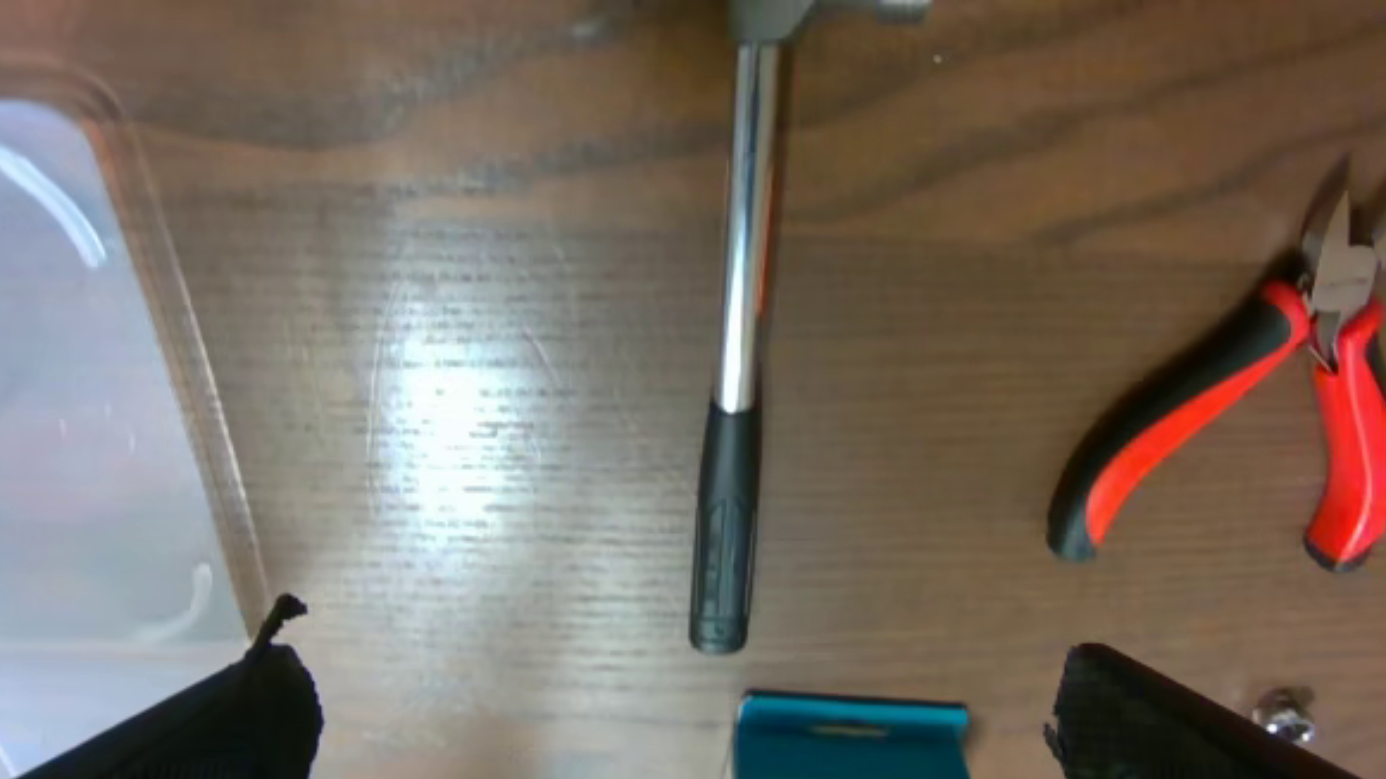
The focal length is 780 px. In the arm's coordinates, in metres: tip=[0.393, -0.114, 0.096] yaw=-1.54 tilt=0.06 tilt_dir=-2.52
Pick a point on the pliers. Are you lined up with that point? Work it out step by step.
Pliers: at (1318, 310)
Where the gripper would land: (667, 365)
Offset right in the image: about 0.149 m
Offset up in the image: about 0.018 m
Image right, in the arm's axes = (cos(yaw), sin(yaw)) = (cos(-1.54), sin(-1.54)) = (0.031, -1.000)
Image up, in the arm's axes = (-sin(yaw), cos(yaw)) = (1.000, 0.031)
Move = offset right * image right + offset up * image up = 0.149 * (0.031, -1.000) + 0.018 * (1.000, 0.031) = (0.023, -0.148) m
Goal = tip + move = (0.393, -0.114) + (0.023, -0.148) = (0.416, -0.262) m
Length of the move = sqrt(0.023^2 + (-0.148)^2) = 0.150 m
Lined up (within 0.02 m)? 0.150 >= 0.02, so no
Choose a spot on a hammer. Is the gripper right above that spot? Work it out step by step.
Hammer: at (729, 520)
Where the gripper would land: (667, 365)
Offset right in the image: about 0.016 m
Offset up in the image: about -0.039 m
Image right, in the arm's axes = (cos(yaw), sin(yaw)) = (cos(-1.54), sin(-1.54)) = (0.031, -1.000)
Image up, in the arm's axes = (-sin(yaw), cos(yaw)) = (1.000, 0.031)
Move = offset right * image right + offset up * image up = 0.016 * (0.031, -1.000) + (-0.039) * (1.000, 0.031) = (-0.039, -0.017) m
Goal = tip + move = (0.393, -0.114) + (-0.039, -0.017) = (0.354, -0.131) m
Length of the move = sqrt((-0.039)^2 + (-0.017)^2) = 0.043 m
Lined up (within 0.02 m)? 0.043 >= 0.02, so no
